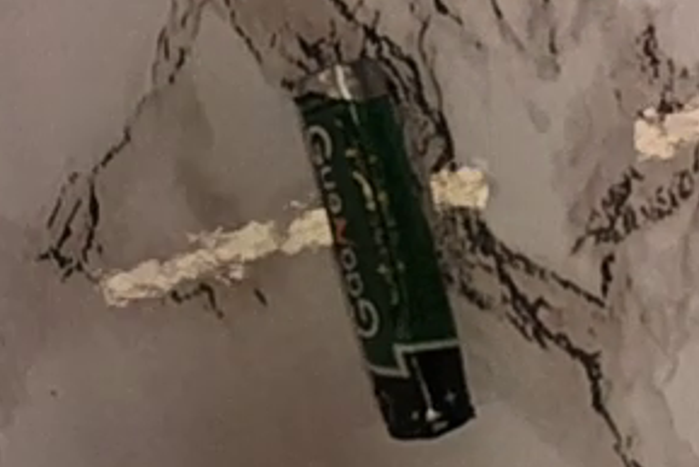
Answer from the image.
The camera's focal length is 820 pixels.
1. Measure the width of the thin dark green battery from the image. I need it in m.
0.011 meters
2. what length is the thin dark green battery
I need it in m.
0.042 meters
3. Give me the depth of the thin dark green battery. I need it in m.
0.086 meters
